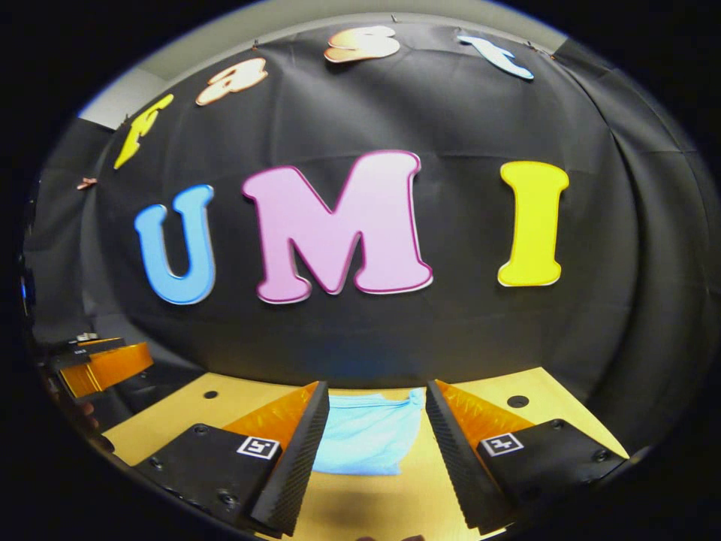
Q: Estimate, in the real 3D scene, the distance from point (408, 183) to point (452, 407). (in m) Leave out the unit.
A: 0.417
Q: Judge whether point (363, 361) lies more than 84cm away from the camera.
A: no
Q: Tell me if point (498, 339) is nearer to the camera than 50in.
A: yes
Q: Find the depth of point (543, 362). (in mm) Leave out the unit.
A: 489
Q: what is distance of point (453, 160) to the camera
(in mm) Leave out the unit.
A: 397
